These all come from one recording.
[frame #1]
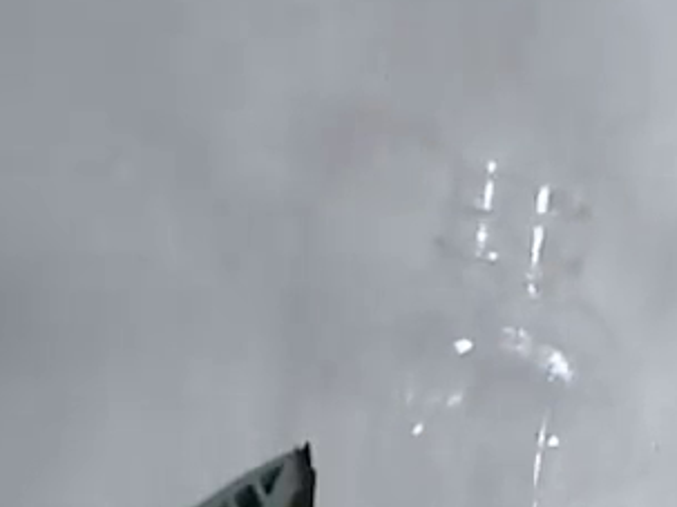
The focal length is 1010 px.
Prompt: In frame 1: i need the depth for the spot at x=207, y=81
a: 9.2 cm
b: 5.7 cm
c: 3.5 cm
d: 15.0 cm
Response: d

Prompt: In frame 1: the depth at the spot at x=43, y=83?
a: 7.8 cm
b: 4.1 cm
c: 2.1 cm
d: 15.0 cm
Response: d

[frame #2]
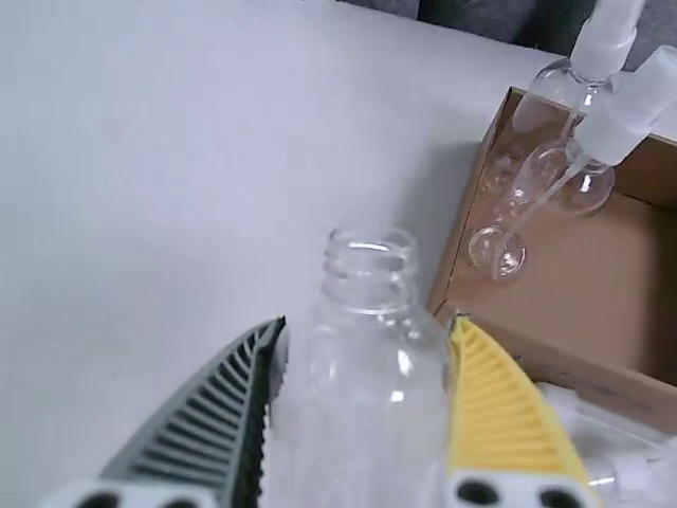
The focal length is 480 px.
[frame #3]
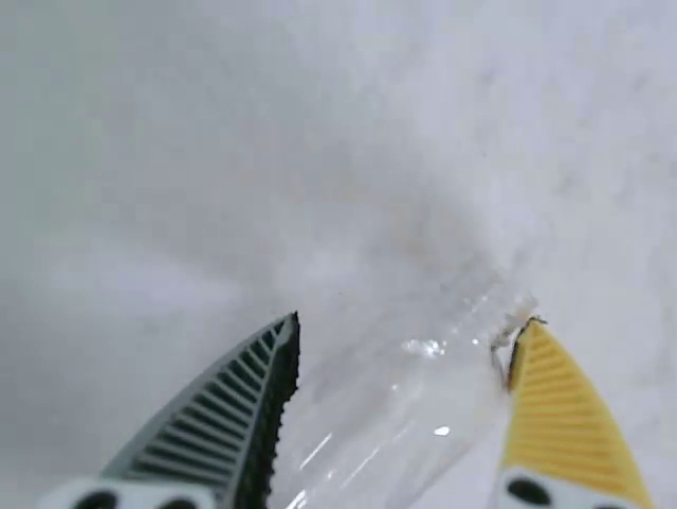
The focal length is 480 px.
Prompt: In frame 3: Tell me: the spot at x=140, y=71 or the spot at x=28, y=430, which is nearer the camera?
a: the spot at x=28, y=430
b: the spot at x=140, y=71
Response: b

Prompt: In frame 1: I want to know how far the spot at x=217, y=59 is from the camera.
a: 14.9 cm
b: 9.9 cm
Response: a

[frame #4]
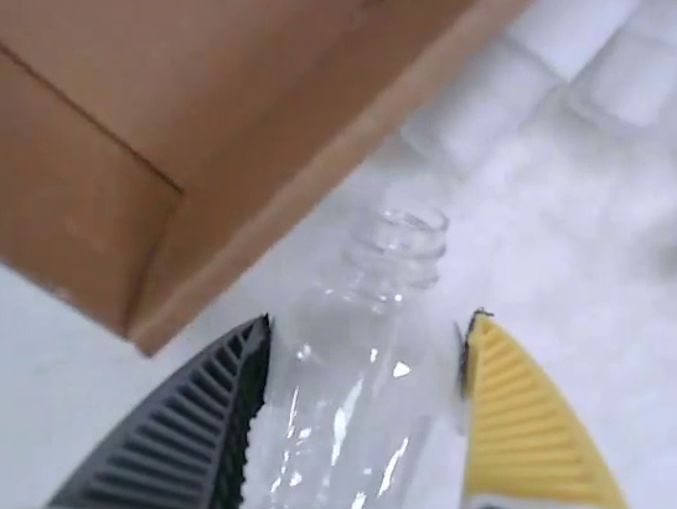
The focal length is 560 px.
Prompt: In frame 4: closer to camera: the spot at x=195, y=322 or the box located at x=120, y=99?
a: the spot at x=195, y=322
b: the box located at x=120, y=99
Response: b

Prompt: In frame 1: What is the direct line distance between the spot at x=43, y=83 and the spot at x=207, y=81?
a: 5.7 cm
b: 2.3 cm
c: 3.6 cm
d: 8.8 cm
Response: b

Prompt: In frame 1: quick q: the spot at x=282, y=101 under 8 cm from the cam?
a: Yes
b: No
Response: b

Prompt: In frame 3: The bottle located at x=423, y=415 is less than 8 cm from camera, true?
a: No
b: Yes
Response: a

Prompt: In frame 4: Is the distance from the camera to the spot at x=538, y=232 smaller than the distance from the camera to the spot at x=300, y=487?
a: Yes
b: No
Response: a

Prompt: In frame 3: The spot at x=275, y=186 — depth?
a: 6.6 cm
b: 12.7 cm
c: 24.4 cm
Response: b

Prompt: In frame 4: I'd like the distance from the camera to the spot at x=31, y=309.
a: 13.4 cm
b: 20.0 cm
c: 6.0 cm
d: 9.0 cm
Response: a

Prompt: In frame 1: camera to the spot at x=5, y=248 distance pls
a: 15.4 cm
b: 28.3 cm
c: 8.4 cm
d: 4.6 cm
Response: a

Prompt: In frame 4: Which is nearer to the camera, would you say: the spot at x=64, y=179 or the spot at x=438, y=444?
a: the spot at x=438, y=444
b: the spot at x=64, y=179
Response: b

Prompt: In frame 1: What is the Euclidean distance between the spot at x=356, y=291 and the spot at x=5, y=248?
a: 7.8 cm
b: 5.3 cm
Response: b

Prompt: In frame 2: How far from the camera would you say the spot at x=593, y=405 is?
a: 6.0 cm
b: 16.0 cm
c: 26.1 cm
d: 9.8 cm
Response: c

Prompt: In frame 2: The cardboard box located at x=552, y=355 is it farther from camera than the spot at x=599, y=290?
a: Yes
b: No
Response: b

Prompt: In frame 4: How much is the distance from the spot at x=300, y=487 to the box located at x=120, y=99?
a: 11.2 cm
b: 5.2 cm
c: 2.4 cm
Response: a

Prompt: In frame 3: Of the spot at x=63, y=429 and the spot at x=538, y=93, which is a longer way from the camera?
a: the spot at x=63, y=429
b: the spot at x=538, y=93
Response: a

